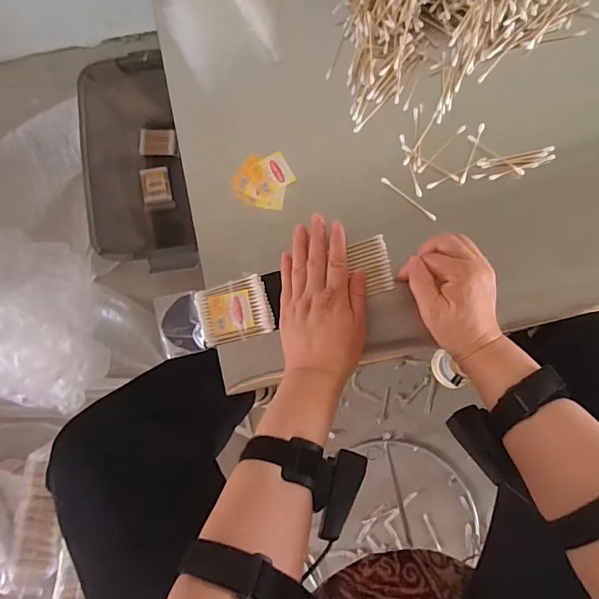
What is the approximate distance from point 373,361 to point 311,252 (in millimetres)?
503

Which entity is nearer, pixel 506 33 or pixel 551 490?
pixel 551 490

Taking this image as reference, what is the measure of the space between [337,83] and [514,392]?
0.367 m

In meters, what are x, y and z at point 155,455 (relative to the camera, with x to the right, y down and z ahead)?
(-0.150, 0.166, 0.512)

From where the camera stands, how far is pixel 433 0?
458mm

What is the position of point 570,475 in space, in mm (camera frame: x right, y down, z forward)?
(209, 133, 329)

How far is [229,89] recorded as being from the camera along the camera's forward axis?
0.497 meters

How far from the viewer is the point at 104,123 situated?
861mm

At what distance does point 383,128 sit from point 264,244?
18.1cm

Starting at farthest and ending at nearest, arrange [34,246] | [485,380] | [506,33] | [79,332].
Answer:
[34,246] → [79,332] → [506,33] → [485,380]

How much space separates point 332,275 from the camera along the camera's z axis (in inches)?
17.44

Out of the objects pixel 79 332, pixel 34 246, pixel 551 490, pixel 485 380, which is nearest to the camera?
pixel 551 490

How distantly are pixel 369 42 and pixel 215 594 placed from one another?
20.12 inches

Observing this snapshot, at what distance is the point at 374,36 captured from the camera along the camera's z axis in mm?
471

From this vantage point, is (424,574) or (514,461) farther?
(424,574)

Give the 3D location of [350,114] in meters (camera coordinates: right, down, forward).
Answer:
(0.059, -0.205, 0.479)

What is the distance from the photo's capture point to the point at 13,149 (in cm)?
101.4

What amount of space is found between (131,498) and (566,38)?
67.0cm

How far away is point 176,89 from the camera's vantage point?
0.502 meters

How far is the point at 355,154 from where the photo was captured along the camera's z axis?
1.562 feet

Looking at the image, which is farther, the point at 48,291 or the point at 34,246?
the point at 34,246

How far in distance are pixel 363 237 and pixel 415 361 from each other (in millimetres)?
493

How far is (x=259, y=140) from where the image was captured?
492 millimetres
